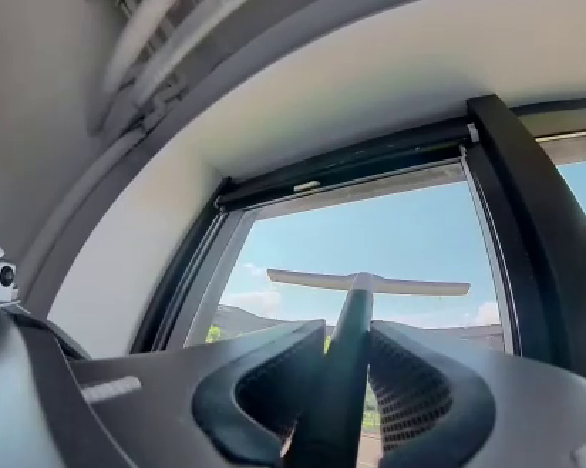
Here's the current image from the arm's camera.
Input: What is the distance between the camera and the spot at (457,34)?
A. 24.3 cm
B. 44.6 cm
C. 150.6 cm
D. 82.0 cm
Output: A. 24.3 cm
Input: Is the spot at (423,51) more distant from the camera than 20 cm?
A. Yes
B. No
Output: A. Yes
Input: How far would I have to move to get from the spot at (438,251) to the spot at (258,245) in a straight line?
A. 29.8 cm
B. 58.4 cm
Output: B. 58.4 cm
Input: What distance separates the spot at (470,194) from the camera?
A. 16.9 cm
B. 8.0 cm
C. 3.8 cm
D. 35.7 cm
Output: D. 35.7 cm
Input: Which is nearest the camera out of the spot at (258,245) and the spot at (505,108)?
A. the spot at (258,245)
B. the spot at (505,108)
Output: B. the spot at (505,108)
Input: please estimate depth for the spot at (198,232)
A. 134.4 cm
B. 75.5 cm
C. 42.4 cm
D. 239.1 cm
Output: B. 75.5 cm
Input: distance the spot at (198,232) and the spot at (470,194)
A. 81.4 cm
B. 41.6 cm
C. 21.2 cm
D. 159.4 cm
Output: A. 81.4 cm
